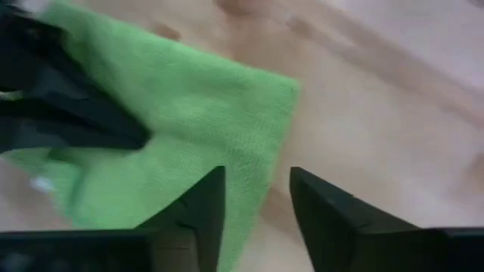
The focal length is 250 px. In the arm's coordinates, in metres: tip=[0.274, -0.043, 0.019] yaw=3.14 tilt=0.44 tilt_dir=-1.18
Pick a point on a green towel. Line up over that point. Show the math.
Green towel: at (212, 104)
Going straight down, the gripper lands at: (268, 171)
Offset right in the picture ≈ -0.031 m
Offset up in the picture ≈ 0.038 m
Picture right, in the arm's axes = (cos(yaw), sin(yaw)) = (cos(3.14), sin(3.14)) = (-1.000, 0.002)
Picture up, in the arm's axes = (-sin(yaw), cos(yaw)) = (-0.002, -1.000)
Move = offset right · picture right + offset up · picture up = -0.031 · (-1.000, 0.002) + 0.038 · (-0.002, -1.000) = (0.031, -0.038) m
Goal = tip + move = (0.274, -0.043) + (0.031, -0.038) = (0.305, -0.081) m
Length of the move = √(0.031² + (-0.038)²) = 0.049 m
Lined up already (within 0.02 m)? 0.049 ≥ 0.02, so no
